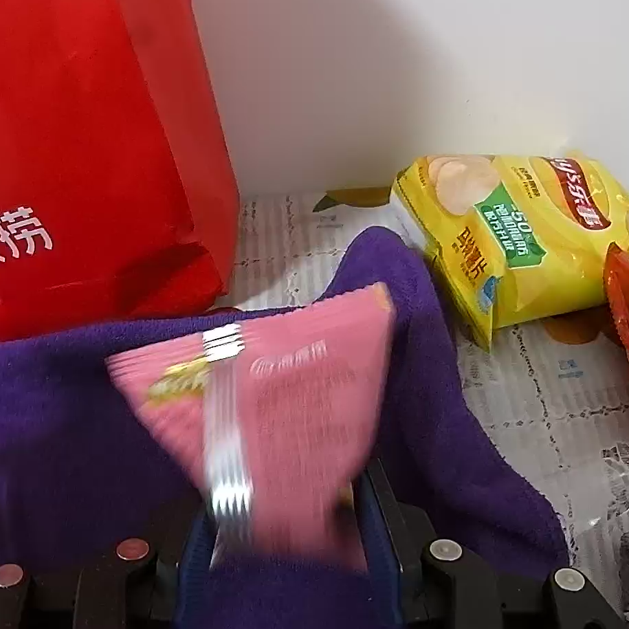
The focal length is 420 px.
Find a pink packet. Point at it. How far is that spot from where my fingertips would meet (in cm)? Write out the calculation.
Where the fingertips would meet: pixel (291, 478), depth: about 12.9 cm
Pink packet: pixel (274, 389), depth: about 9.4 cm
Ahead = object depth - fingertip depth = 9.4 - 12.9 = -3.5 cm
Right of the fingertips: about -0.4 cm
Down from the fingertips: about -3.0 cm
Distance = sqrt(ahead^2 + right^2 + down^2) = sqrt((-3.5)^2 + (-0.4)^2 + (-3.0)^2) = 4.6 cm
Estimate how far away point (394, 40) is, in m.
0.192
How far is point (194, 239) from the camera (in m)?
0.180
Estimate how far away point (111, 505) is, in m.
0.177
